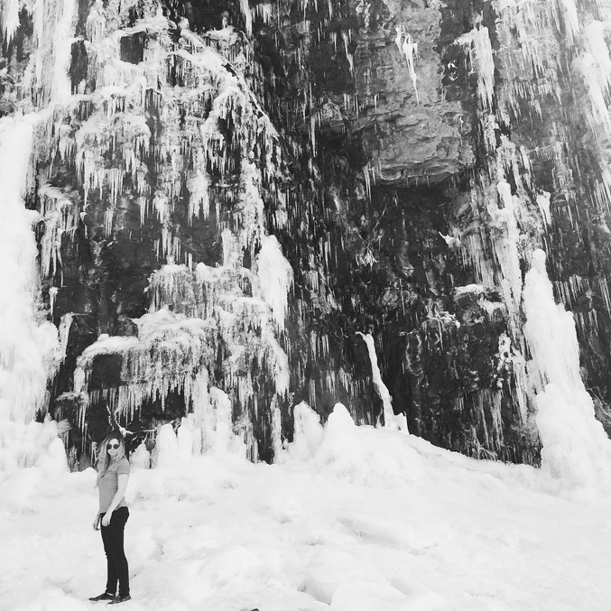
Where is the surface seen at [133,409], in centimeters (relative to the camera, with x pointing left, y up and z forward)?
(356, -214, 1279)

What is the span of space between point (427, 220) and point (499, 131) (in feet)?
9.67

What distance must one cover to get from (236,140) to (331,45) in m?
3.82

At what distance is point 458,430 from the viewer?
14721 mm

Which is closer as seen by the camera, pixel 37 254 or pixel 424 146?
pixel 37 254

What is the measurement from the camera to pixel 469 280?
51.0 feet

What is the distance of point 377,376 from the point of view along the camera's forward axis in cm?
1543

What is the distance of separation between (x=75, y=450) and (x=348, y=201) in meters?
9.14

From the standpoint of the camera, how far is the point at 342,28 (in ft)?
52.1

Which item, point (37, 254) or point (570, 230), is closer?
point (37, 254)

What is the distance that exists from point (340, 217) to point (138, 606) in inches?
507

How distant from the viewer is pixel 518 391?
14442 millimetres

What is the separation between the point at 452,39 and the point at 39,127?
10461 mm

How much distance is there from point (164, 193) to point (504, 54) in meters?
9.44

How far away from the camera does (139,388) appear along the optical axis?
12.9 meters

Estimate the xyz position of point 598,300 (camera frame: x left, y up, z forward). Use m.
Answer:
(-6.91, 0.12, 14.91)

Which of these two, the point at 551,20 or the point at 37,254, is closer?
the point at 37,254

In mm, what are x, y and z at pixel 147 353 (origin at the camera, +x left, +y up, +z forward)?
(3310, -997, 12916)

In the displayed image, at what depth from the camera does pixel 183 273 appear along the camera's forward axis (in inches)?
531

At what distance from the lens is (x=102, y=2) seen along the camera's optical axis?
14719 millimetres

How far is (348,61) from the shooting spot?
52.0 feet
